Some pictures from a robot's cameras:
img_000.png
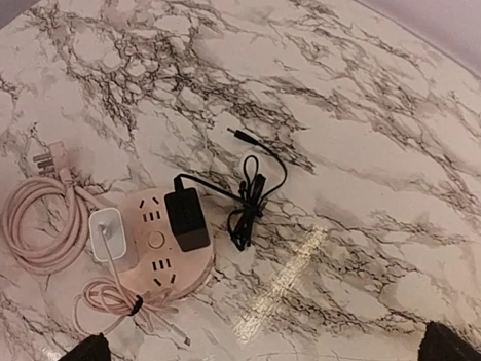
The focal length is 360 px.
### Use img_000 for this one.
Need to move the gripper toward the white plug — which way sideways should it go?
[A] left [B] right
[A]

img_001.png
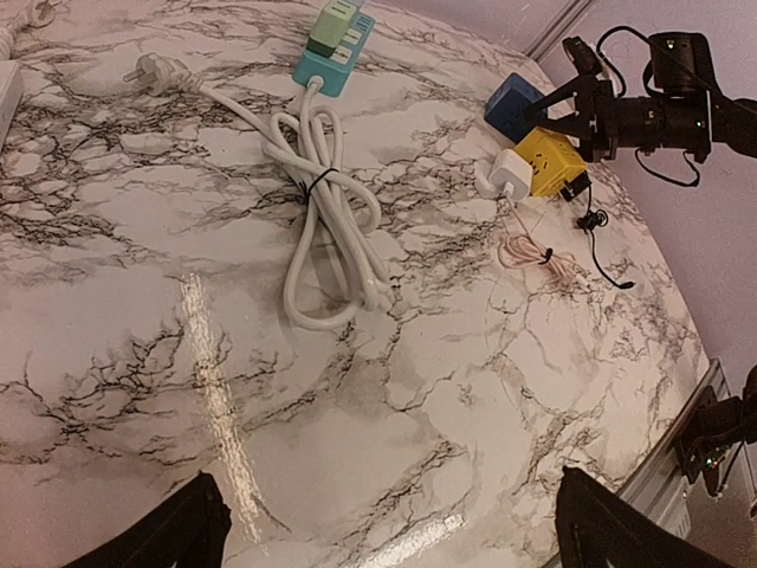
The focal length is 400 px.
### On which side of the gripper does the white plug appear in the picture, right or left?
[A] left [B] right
[B]

